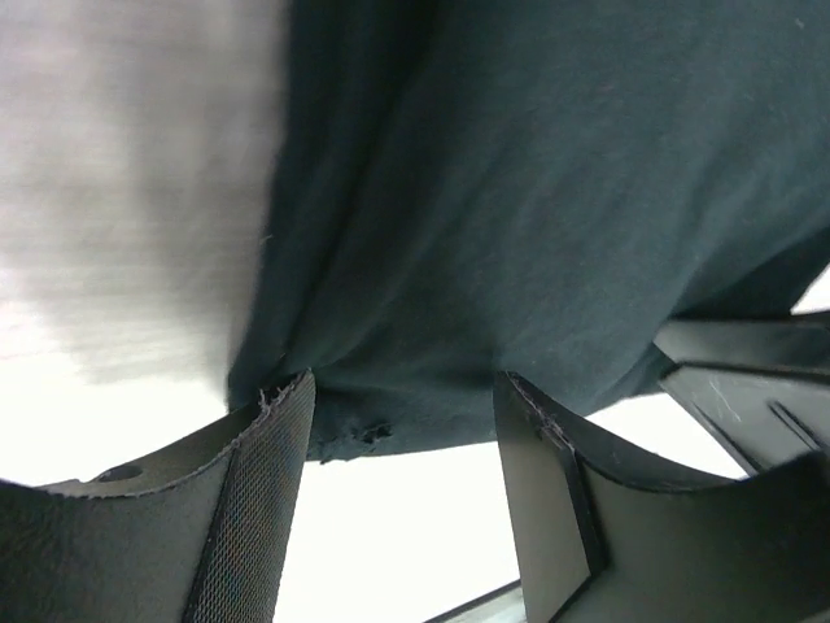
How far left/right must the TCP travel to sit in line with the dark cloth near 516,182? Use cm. Compared with the fingertips, the dark cloth near 516,182 sits off to the side by 3.0 cm right.
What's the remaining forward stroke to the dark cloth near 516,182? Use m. Looking down the gripper's axis, the fingertips are behind the dark cloth near 516,182 by 0.031 m.
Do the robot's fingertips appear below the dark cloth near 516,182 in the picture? Yes.
